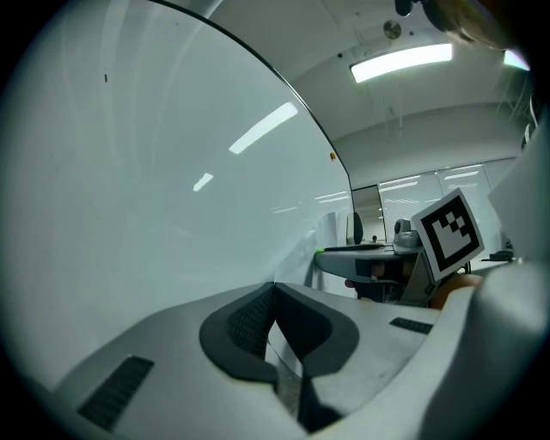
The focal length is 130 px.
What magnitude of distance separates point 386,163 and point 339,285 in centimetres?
278.1

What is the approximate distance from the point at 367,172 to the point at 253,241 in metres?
2.860

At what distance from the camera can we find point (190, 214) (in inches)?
2.80

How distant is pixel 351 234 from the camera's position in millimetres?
365

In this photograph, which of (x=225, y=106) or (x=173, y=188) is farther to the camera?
(x=225, y=106)

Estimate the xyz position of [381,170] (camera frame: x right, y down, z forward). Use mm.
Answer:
(1991, -930, 1943)

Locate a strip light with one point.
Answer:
[403, 61]

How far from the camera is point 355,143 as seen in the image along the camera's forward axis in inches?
87.55

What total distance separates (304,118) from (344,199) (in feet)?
0.954

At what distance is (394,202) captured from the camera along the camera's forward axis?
1.819 m

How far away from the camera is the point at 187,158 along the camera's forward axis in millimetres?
72

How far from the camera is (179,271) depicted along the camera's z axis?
0.062 m

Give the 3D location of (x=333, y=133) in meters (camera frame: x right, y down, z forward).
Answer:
(1.207, -1.801, 2.269)

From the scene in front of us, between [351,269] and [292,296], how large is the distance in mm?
102

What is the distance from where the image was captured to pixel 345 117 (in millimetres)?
1848

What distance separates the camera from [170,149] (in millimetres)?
63

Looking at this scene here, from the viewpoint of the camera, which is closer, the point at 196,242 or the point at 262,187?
the point at 196,242
